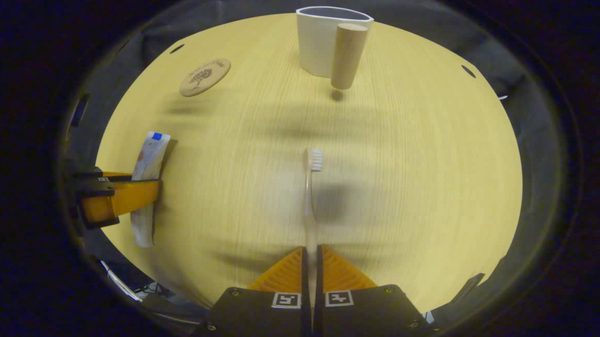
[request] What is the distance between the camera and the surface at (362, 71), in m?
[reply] About 0.180 m
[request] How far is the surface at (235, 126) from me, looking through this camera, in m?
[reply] About 0.169 m
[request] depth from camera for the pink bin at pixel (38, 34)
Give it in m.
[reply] This image doesn't seem to have a pink bin in it.
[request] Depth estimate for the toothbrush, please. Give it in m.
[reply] About 0.141 m
